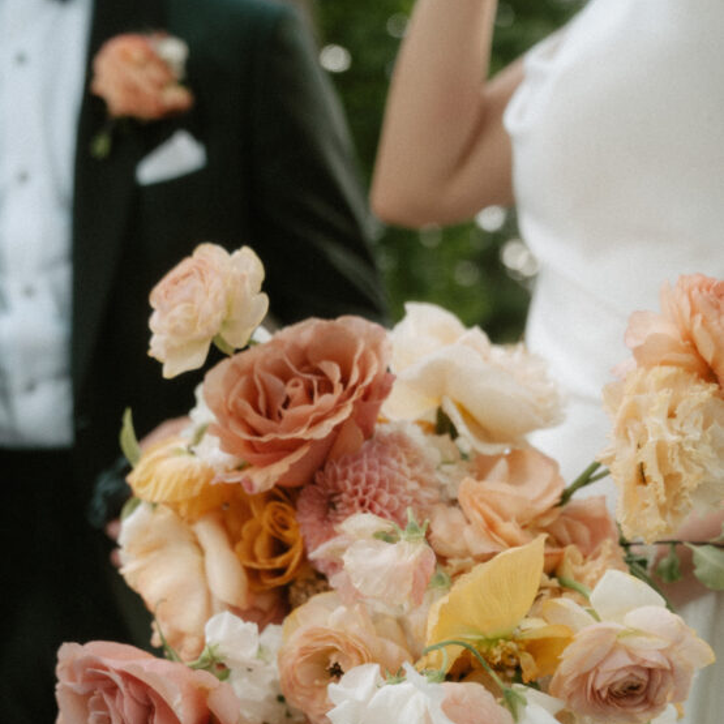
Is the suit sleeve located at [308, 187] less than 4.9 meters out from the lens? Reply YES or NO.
YES
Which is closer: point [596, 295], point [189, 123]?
point [596, 295]
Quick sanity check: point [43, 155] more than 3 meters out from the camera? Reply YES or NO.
NO
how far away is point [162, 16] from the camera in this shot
about 2.15 meters
